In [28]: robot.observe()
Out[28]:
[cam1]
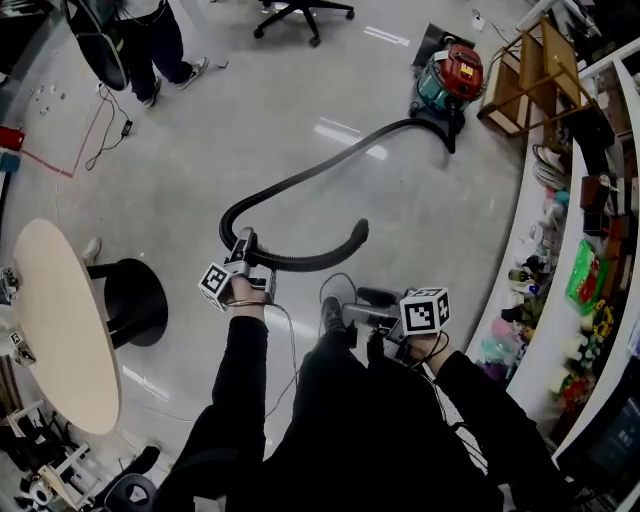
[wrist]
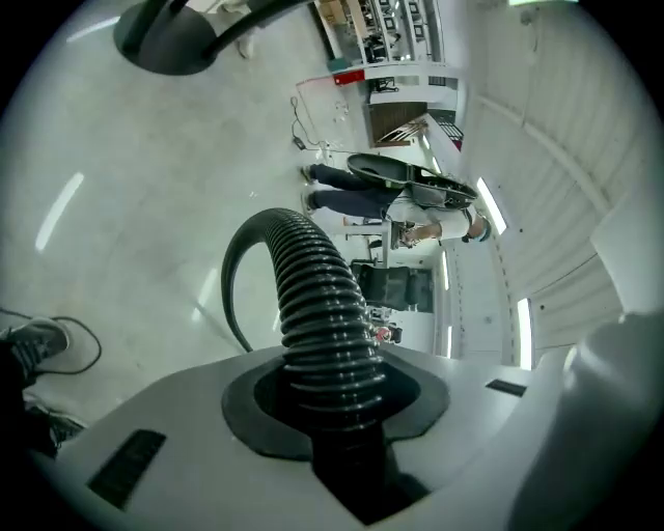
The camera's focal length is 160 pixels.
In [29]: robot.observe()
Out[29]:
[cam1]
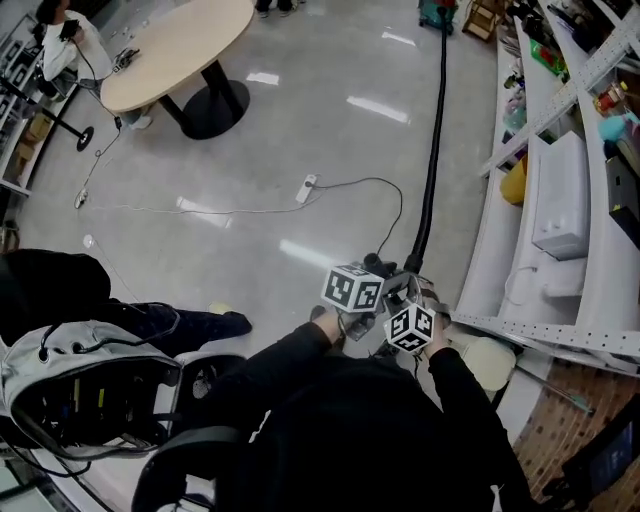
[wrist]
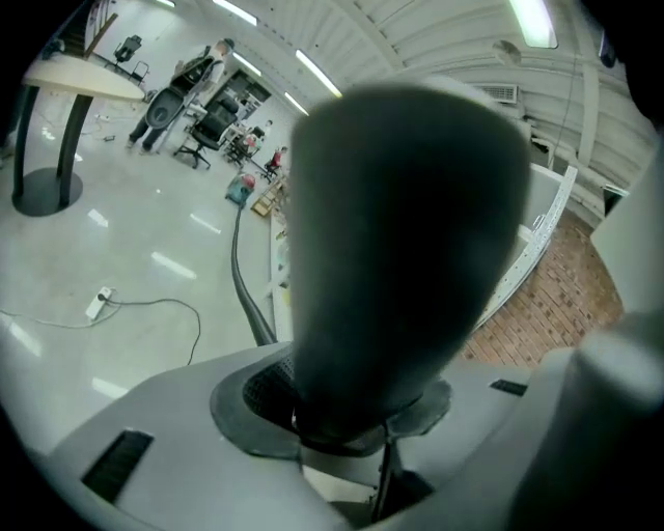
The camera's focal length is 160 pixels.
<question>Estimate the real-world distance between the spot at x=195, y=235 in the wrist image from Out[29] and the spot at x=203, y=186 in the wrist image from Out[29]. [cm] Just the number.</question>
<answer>115</answer>
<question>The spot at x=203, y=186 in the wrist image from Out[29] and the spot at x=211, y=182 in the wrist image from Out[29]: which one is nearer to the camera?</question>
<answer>spot at x=203, y=186 in the wrist image from Out[29]</answer>
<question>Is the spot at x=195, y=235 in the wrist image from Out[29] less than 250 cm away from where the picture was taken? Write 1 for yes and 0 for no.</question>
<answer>1</answer>
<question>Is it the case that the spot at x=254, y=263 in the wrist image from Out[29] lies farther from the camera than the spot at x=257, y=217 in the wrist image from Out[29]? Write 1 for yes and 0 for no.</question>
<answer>0</answer>
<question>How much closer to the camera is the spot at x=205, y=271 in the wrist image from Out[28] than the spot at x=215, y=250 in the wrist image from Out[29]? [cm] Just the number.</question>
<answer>58</answer>
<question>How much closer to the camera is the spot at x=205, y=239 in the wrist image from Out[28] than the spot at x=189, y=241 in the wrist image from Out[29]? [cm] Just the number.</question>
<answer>39</answer>
